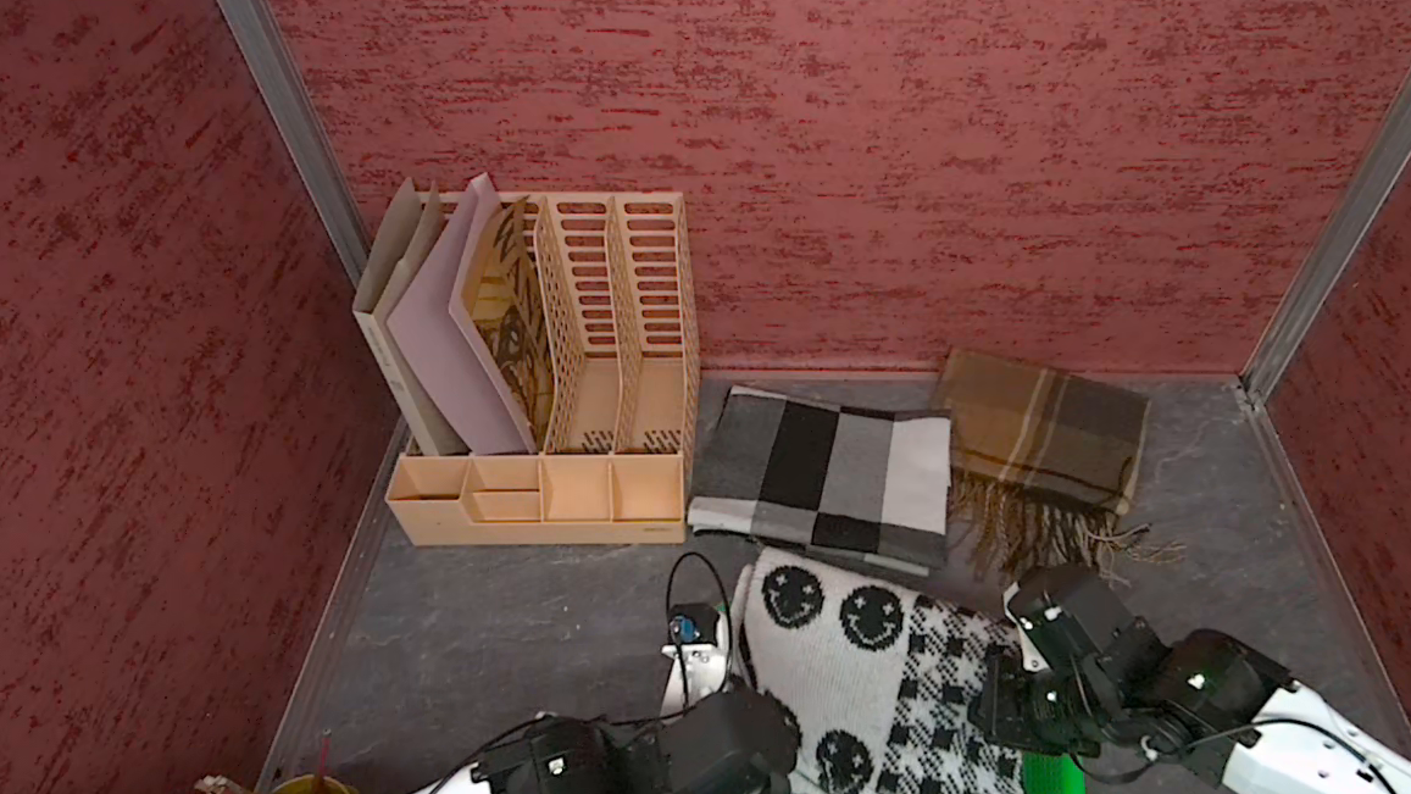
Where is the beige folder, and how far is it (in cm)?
(428, 433), 99.3 cm
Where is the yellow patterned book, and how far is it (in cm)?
(504, 309), 100.9 cm
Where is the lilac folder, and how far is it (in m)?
(460, 383), 0.990 m
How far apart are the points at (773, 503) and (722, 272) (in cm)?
30.7
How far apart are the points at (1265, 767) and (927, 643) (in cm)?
34.4
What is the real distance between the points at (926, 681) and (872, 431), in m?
0.426
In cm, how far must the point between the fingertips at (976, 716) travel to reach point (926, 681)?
5.2
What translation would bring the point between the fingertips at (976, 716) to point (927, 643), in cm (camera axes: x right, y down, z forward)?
-3.9, -5.8, 2.9
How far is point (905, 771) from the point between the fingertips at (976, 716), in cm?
7.9
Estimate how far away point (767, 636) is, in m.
0.829
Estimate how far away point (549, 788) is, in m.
0.481
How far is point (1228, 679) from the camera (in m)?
0.533
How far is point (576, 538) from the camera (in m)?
1.070
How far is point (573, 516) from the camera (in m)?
1.028
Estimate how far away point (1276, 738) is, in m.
0.500
